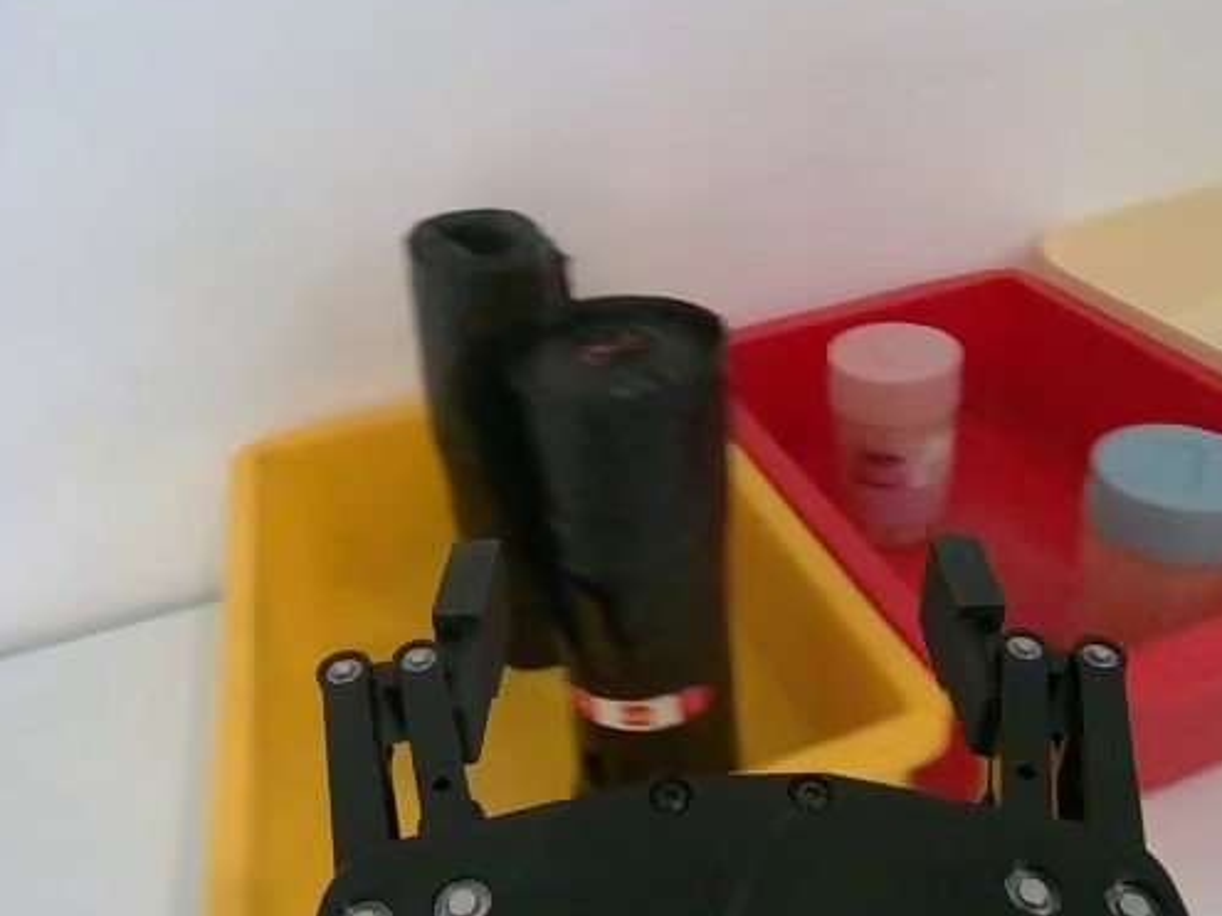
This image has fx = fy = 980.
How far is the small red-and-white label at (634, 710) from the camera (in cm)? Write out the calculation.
Physical span ≈ 3.2 cm
Edges: (584, 713), (707, 708)
Span in the image = sqrt((707 - 584)^2 + (713 - 708)^2) = 123 px
Distance = focal length * physical span / span in the image = 980 * 3.2 / 123 = 25.5 cm
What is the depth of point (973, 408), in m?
0.491
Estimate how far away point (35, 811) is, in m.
0.323
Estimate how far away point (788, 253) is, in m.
0.442
